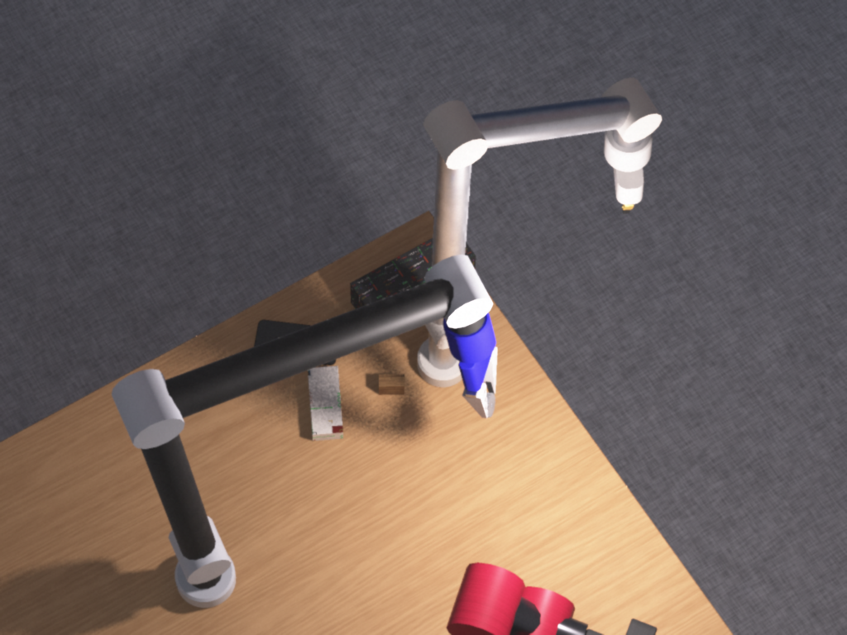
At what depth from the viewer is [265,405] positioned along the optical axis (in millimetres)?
3714

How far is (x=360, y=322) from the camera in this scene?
3.11 metres

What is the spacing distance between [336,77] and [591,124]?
6.402 ft

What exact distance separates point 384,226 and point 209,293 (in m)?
0.42

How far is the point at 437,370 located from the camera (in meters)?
3.71

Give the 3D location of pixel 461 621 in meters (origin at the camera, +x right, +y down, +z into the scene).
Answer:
(0.056, 0.444, 3.240)

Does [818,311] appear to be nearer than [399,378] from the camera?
No

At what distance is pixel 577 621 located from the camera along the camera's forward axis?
3345mm

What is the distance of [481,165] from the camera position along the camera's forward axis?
16.377 feet

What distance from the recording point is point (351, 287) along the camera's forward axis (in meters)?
3.74

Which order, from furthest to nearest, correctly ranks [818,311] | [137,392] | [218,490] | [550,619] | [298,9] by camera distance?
[298,9], [818,311], [218,490], [550,619], [137,392]

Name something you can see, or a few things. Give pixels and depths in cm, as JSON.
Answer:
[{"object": "box", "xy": [325, 403], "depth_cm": 368.7}]

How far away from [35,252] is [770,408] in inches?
64.39

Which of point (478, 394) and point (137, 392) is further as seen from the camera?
point (478, 394)

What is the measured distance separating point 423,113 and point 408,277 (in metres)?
1.37

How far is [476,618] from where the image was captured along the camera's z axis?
3236mm

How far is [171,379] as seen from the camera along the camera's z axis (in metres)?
2.96

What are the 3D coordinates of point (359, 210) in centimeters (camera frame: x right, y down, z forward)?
(-14.3, -23.8, 493.6)
